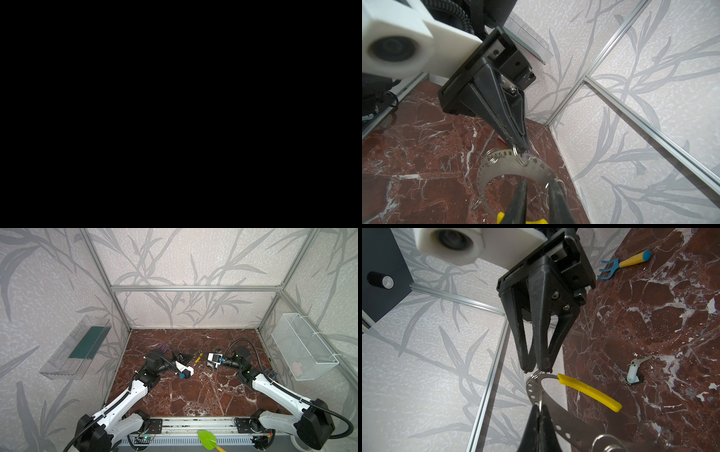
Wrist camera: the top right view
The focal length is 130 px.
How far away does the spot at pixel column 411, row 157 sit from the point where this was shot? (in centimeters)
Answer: 31.9
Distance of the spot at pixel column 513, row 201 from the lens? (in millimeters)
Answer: 71
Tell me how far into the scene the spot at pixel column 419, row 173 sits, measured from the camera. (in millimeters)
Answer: 307
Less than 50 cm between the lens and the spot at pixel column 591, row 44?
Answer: no
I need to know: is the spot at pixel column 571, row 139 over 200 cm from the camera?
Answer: no
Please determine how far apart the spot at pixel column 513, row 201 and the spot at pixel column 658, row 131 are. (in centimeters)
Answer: 55.0
